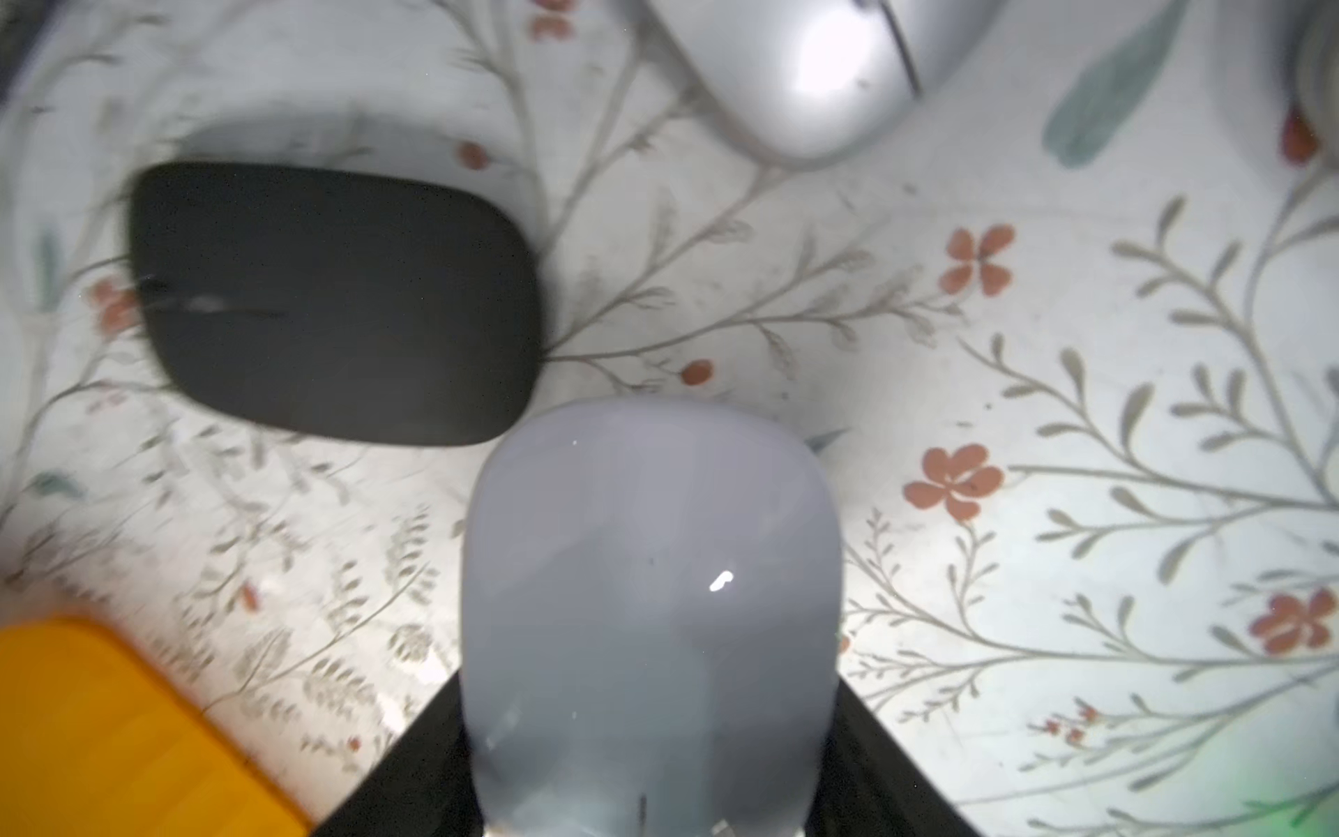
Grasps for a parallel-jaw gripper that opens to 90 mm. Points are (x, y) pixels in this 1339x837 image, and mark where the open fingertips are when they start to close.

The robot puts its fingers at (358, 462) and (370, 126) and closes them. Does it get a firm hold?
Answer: Yes

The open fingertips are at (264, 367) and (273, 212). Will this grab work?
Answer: No

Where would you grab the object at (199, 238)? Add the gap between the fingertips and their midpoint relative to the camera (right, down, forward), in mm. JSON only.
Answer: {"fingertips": [[333, 116], [357, 467]], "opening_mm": 83, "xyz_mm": [-79, -24, 122]}

